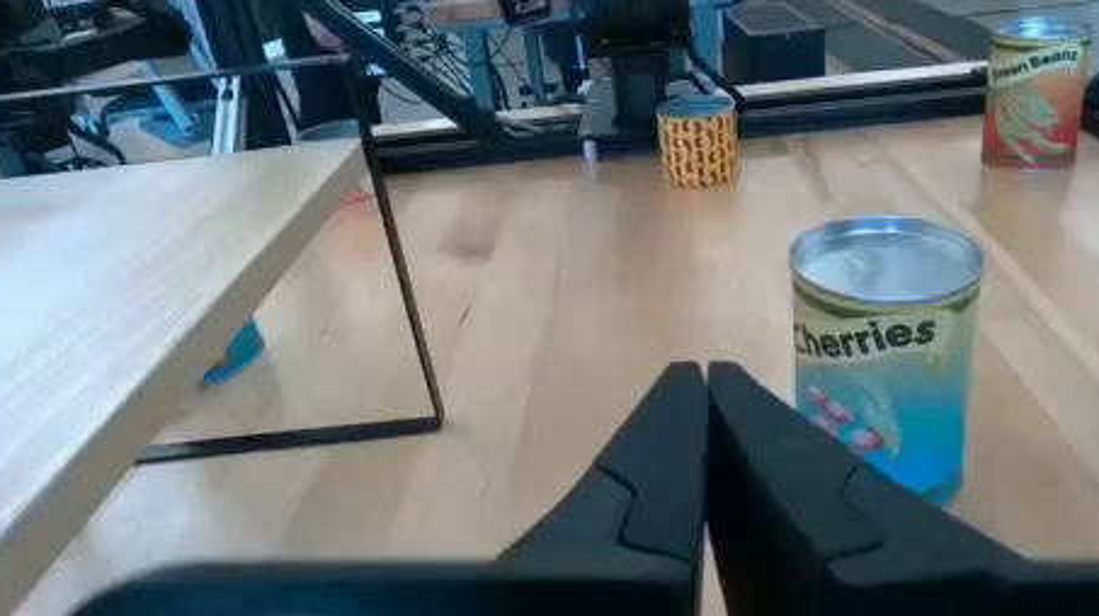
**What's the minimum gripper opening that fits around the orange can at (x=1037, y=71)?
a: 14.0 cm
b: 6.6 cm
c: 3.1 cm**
b

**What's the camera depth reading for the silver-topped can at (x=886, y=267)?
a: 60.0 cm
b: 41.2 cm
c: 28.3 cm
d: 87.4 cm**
c

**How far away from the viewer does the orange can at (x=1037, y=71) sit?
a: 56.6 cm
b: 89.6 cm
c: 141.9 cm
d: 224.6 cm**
a

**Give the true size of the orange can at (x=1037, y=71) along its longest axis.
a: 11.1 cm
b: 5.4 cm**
a

